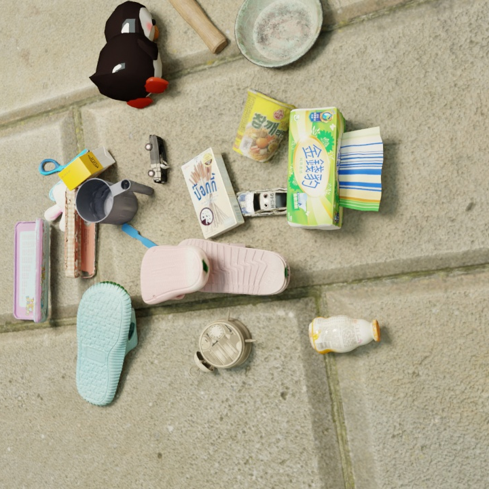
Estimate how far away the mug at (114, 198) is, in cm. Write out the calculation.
Opposite edges: (77, 190), (153, 194)
Real size: about 14.7 cm
Size in the image = sqrt((153 - 77)^2 + (194 - 190)^2) = 76 px
Focal length: about 620 px
Distance from the camera = focal length * real size / size in the image = 620 * 14.7 / 76 = 119.9 cm
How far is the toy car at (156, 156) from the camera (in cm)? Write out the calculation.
Opposite edges: (155, 135), (160, 183)
Real size: about 9.4 cm
Size in the image = sqrt((160 - 155)^2 + (183 - 135)^2) = 48 px
Distance from the camera = focal length * real size / size in the image = 620 * 9.4 / 48 = 121.4 cm
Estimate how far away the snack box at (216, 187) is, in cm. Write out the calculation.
Opposite edges: (199, 154), (226, 232)
Real size: about 15.1 cm
Size in the image = sqrt((226 - 199)^2 + (232 - 154)^2) = 83 px
Distance from the camera = focal length * real size / size in the image = 620 * 15.1 / 83 = 112.8 cm
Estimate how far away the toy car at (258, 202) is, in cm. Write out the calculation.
Opposite edges: (238, 202), (286, 199)
Real size: about 8.6 cm
Size in the image = sqrt((286 - 238)^2 + (202 - 199)^2) = 48 px
Distance from the camera = focal length * real size / size in the image = 620 * 8.6 / 48 = 111.1 cm
